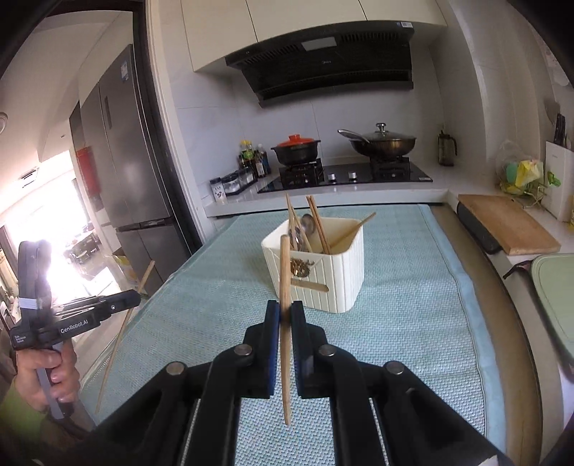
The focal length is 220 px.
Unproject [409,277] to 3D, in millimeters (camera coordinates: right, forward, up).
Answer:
(261, 402, -62)

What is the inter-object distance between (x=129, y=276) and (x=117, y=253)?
25.7cm

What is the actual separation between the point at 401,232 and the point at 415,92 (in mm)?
981

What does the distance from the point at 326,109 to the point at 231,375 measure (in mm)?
1361

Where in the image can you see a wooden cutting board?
[508,222]

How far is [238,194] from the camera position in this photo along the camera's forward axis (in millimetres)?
1058

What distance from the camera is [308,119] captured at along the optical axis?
3.804ft

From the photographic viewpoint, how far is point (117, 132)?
862mm

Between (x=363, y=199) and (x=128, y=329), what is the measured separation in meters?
0.833

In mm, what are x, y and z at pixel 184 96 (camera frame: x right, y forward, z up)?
(-476, 797, 729)

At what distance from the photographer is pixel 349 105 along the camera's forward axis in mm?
1036

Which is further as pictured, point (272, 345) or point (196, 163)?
point (196, 163)

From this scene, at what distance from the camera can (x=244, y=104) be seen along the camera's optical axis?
1207 millimetres

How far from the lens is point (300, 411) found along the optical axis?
0.233 metres

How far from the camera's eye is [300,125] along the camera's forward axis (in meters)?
1.191

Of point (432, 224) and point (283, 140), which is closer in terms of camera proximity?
point (432, 224)

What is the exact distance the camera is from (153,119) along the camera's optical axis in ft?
2.422

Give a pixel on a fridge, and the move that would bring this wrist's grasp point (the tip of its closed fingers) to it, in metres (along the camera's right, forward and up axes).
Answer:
(126,172), offset (-0.924, 0.864, 0.476)

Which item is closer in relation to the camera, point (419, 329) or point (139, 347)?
point (419, 329)
